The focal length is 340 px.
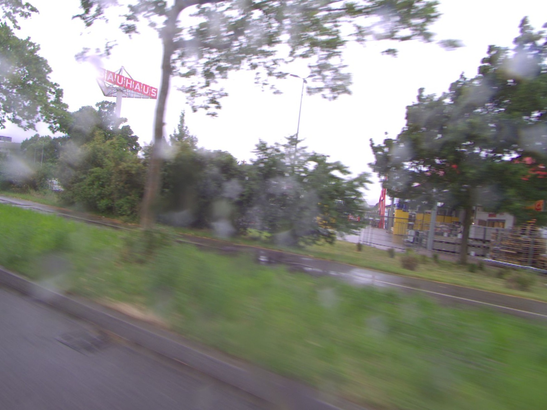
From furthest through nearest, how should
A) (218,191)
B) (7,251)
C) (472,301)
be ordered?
(218,191), (472,301), (7,251)

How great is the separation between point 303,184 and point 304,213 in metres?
1.07

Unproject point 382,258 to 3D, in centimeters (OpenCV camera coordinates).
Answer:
(523, 247, 1630)

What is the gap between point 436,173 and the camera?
1609 centimetres

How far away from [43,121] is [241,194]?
30.1 feet

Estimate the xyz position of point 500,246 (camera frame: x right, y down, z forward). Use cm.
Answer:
(1463, 258, 2223)

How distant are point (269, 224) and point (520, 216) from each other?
30.7ft

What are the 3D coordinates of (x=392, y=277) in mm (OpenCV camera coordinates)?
(3268, 1916, 9315)

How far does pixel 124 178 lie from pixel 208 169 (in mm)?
4060

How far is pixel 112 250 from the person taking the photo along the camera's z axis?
626 cm

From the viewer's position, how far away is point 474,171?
12.9 meters

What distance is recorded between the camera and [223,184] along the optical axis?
562 inches

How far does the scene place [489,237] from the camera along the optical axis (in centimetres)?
2691

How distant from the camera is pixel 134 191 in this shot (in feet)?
52.1

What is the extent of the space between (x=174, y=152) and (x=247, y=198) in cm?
581

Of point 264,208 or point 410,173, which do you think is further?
point 410,173

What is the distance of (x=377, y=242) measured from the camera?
22250mm

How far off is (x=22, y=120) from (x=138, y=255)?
13377 millimetres

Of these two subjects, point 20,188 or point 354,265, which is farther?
point 20,188

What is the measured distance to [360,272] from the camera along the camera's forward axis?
929 cm

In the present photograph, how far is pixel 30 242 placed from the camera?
6.45 metres

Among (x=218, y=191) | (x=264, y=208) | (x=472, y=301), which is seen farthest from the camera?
(x=218, y=191)

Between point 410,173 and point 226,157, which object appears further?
point 410,173
